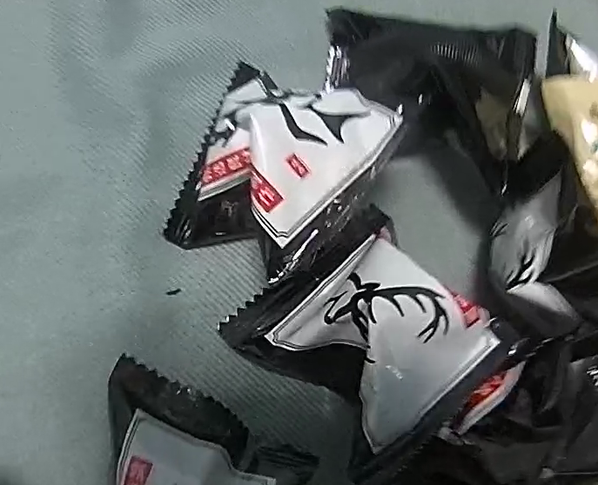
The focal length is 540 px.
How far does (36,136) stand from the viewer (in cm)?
13.5

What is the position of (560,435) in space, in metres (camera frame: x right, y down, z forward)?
(0.067, 0.043, 0.116)

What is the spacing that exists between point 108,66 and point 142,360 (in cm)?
8.5

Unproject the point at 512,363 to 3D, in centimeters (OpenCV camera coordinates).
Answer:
(5.3, 2.7, 12.0)

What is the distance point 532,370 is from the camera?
0.12 meters

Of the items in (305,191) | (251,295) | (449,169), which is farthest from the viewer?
(449,169)

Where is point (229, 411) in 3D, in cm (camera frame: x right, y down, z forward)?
(-1.6, 4.0, 12.2)

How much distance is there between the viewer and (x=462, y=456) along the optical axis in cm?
11.0

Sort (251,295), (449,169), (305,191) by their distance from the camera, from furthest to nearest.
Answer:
(449,169)
(251,295)
(305,191)

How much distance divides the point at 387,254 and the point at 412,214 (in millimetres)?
33

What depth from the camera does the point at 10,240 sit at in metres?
0.13

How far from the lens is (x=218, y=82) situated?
0.15 m

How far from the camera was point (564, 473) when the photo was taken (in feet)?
0.37

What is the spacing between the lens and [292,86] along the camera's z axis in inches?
6.10

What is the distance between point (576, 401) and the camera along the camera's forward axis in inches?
4.69

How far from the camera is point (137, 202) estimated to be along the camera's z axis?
0.14 metres

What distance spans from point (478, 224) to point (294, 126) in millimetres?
73

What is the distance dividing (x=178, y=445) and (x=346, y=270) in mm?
57

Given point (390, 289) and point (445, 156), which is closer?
point (390, 289)

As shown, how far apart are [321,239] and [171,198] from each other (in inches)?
1.77

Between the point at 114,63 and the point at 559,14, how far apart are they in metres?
0.18

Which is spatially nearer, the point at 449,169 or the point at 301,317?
the point at 301,317

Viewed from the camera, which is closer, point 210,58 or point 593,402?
point 593,402
